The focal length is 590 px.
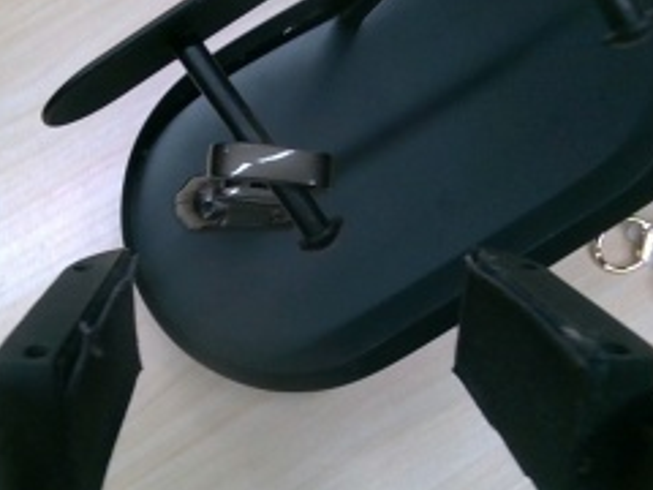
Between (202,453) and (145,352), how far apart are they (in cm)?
5.5

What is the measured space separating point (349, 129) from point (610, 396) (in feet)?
0.727

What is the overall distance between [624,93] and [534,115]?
0.157 ft

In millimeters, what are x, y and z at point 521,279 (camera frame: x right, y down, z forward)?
(29, 5, 94)

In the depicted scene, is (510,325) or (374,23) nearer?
(510,325)

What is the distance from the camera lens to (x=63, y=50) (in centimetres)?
25.6

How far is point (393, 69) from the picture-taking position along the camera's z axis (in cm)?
28.6

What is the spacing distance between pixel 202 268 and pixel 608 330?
0.211 m

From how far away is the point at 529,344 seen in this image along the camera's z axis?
0.086 m

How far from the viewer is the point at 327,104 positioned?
28.0 cm

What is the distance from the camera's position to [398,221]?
0.949ft

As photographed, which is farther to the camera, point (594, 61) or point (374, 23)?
point (594, 61)

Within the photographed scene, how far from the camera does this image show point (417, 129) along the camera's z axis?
289mm

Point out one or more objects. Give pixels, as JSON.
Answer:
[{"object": "small dark metal clip", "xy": [254, 186]}, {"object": "peg", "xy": [251, 132]}]

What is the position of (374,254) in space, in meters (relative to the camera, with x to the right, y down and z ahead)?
(0.021, 0.005, 0.287)

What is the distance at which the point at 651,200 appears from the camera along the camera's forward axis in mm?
288

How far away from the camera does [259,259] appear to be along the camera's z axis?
27.5 centimetres

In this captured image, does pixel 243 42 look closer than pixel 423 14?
Yes
